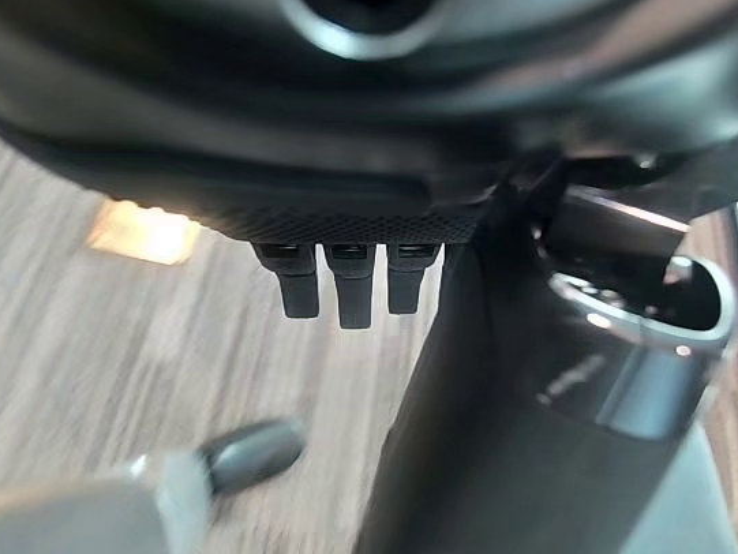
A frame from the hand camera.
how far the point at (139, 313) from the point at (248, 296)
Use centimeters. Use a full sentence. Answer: Measured in 3D, the distance from the point at (139, 313) to the point at (248, 296) is 14.3 centimeters.
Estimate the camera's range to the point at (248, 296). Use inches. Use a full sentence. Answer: The z-distance from the camera to the point at (248, 296) is 24.2 inches.
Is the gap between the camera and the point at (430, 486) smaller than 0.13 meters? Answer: yes
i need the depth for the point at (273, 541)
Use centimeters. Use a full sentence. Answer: From where the picture was taken, the point at (273, 541) is about 52.8 centimeters away.
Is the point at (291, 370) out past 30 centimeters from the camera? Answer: yes
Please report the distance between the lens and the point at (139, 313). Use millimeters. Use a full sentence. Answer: In camera coordinates, the point at (139, 313) has a depth of 589 millimeters.
